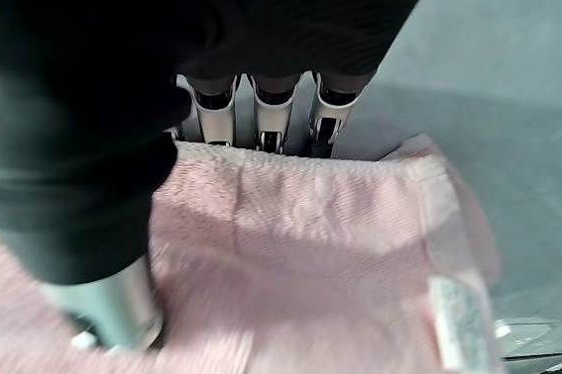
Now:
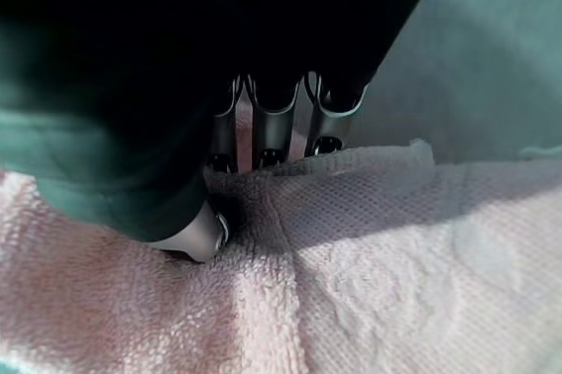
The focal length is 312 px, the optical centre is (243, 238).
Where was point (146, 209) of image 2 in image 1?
on the gripper
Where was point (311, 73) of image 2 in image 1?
on the gripper
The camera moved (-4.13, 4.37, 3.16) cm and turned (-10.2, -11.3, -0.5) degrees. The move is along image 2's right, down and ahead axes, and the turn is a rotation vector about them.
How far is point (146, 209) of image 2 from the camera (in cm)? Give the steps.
In image 1: it moves with the camera, so can't triangulate
Depth ≈ 7.0 cm
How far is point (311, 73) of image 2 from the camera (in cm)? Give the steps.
In image 1: it moves with the camera, so can't triangulate
Depth ≈ 10.1 cm
